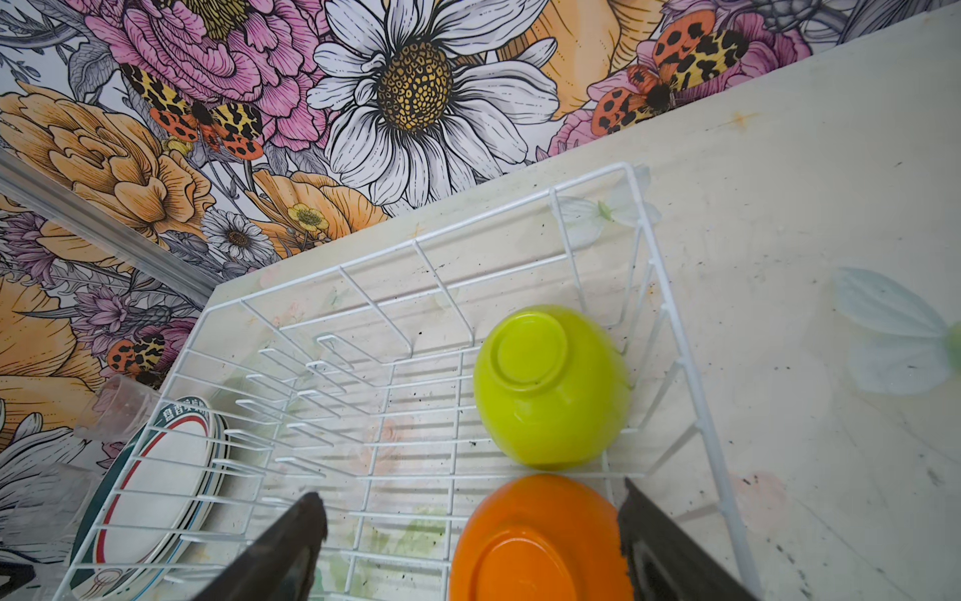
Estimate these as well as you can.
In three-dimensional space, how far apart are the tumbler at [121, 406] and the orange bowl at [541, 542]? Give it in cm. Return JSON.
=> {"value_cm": 57.9}
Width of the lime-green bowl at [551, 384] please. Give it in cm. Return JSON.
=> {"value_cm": 9.8}
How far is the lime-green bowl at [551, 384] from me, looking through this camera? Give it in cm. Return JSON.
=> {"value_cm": 19.6}
